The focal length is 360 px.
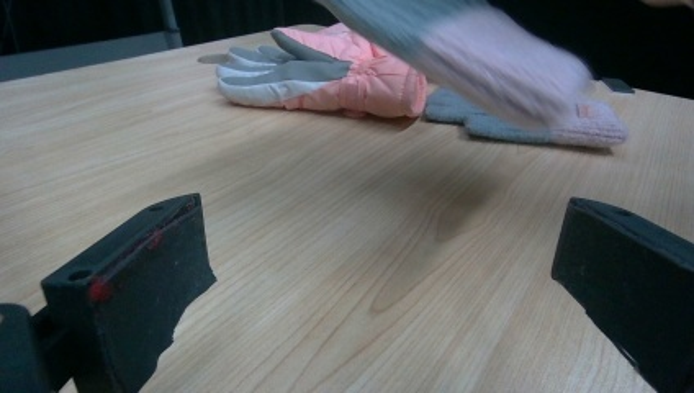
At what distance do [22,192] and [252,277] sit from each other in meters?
0.170

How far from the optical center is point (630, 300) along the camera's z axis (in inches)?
2.62

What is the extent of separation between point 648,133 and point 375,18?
306 mm

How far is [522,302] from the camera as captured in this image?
0.160m

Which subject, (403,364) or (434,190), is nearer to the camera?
(403,364)

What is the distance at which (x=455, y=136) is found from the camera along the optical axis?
29.4 centimetres

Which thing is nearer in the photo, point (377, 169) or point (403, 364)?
point (403, 364)

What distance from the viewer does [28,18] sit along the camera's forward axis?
1305mm

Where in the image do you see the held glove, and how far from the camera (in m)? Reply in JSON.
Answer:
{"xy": [475, 56], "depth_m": 0.122}

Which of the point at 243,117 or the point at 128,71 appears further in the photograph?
the point at 128,71

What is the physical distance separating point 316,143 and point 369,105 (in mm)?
60

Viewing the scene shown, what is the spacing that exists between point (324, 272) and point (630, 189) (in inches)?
8.46

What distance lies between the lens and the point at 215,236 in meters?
0.191

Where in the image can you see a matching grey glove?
(531, 126)

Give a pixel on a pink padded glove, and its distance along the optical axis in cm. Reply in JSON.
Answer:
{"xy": [344, 77], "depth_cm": 30.3}

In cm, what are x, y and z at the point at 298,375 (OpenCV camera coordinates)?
(-1.8, 6.6, 13.1)

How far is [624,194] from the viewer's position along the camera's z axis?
0.231 metres

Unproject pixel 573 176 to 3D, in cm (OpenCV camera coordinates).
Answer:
(15.9, -1.5, 24.7)

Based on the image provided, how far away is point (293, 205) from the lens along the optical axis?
214 millimetres

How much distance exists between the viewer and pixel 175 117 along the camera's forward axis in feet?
1.031
